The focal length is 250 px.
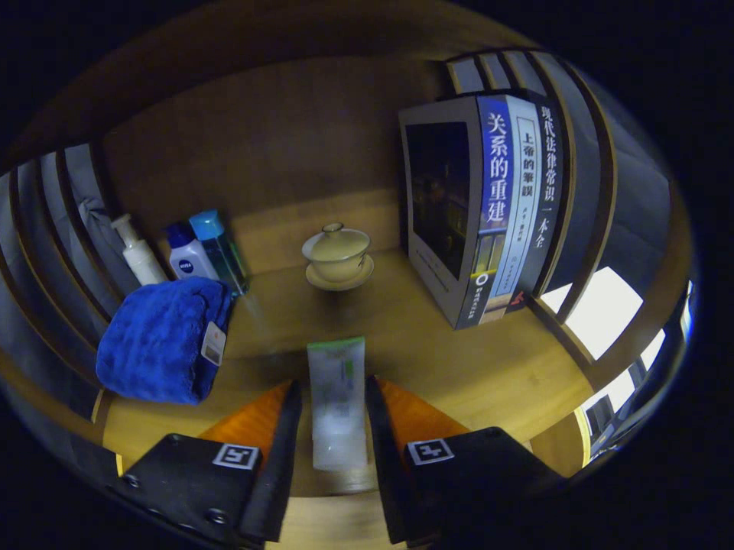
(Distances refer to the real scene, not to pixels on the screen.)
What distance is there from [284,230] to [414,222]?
190 mm

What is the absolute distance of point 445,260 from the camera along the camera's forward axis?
252mm

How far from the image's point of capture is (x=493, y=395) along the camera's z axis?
180 mm

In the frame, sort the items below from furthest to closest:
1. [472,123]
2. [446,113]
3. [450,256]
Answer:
1. [450,256]
2. [446,113]
3. [472,123]

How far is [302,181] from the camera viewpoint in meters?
0.32

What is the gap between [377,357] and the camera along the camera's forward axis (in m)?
0.23

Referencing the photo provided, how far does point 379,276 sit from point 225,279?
220 millimetres

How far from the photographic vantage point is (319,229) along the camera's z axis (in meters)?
0.37

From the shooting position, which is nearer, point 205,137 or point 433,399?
point 433,399

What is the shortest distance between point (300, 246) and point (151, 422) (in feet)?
1.18

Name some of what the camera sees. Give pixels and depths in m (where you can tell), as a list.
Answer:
- countertop (417,337): 0.253 m
- white tube (338,397)

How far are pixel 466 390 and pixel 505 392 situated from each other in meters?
0.04

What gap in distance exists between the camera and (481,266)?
0.20 m

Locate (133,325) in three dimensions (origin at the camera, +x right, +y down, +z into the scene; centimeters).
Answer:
(-27.7, 6.8, 19.6)

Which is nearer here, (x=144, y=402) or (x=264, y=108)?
(x=144, y=402)

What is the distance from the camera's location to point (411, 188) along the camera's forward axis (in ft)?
0.97

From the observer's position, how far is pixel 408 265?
37.2 centimetres

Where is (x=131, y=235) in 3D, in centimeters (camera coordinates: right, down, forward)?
(-34.4, -7.5, 24.5)
